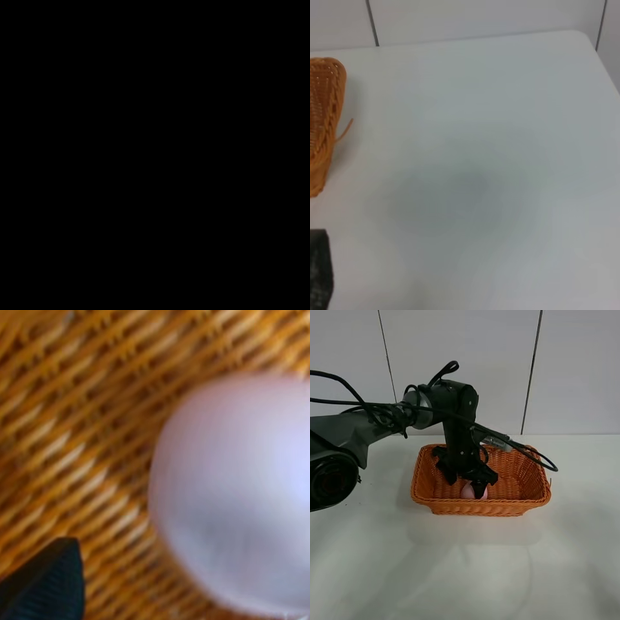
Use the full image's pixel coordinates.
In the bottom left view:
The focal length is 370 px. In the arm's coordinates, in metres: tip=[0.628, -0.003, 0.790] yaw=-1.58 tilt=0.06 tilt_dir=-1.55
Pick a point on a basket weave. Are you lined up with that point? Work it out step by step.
Basket weave: at (56, 388)
Where the gripper would land: (212, 500)
Error right in the image ~ -0.057 m
Error up in the image ~ 0.046 m
Image right, in the arm's axes = (cos(yaw), sin(yaw)) = (cos(-1.58), sin(-1.58)) = (-0.009, -1.000)
Image up, in the arm's axes = (-sin(yaw), cos(yaw)) = (1.000, -0.009)
Move = error right * image right + error up * image up = -0.057 * (-0.009, -1.000) + 0.046 * (1.000, -0.009) = (0.047, 0.057) m
Goal = tip + move = (0.628, -0.003) + (0.047, 0.057) = (0.675, 0.054) m
Length of the move = sqrt(0.047**2 + 0.057**2) = 0.074 m
Lined up (within 0.02 m)? 0.074 >= 0.02, so no
